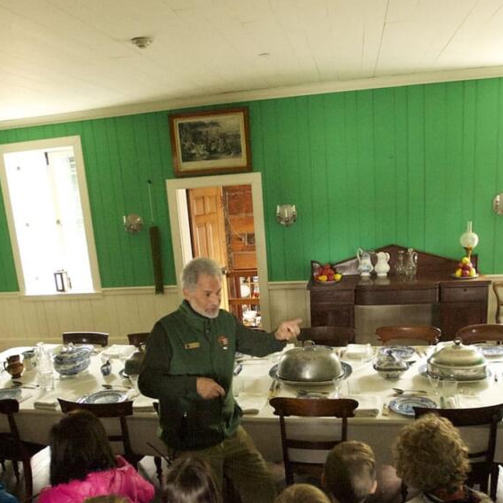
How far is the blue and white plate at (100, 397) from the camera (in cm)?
352.3
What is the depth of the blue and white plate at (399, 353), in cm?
391.7
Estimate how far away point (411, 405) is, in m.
3.00
